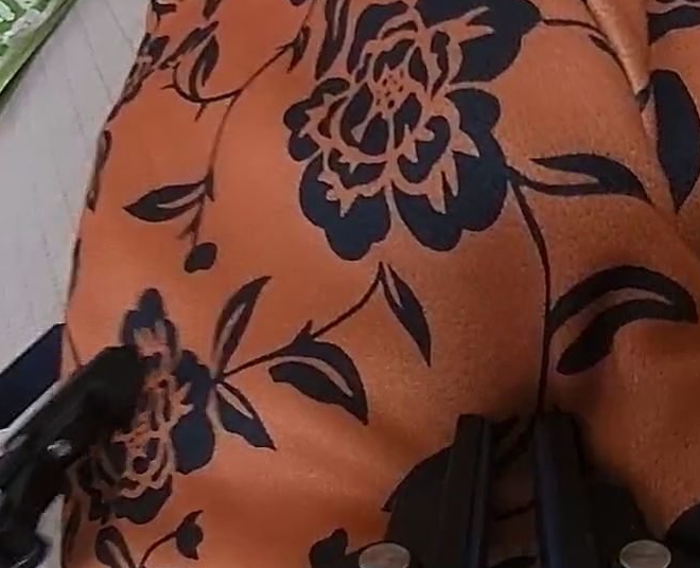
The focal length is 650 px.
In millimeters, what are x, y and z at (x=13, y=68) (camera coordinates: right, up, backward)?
(-379, 222, -622)

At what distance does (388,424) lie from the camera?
128 mm

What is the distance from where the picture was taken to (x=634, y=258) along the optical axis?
0.328 ft

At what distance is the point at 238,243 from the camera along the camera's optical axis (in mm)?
172

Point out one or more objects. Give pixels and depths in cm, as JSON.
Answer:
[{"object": "garment", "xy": [442, 148], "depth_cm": 12.7}]

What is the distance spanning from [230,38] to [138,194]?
0.062 m

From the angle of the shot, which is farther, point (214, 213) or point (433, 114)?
point (214, 213)

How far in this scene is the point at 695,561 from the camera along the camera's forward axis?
0.229ft

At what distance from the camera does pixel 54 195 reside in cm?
44.0

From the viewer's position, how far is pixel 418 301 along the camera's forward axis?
12.8 centimetres

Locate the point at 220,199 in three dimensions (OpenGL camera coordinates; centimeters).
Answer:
(-3.7, 2.3, -18.4)

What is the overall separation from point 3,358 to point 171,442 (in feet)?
1.061

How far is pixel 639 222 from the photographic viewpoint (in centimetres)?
10.1

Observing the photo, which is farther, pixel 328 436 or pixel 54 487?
pixel 54 487

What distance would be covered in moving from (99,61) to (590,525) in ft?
1.662

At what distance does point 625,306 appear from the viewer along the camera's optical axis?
100 mm

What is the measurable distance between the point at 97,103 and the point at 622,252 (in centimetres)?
43.4

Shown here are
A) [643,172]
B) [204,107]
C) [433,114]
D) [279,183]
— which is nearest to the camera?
[643,172]
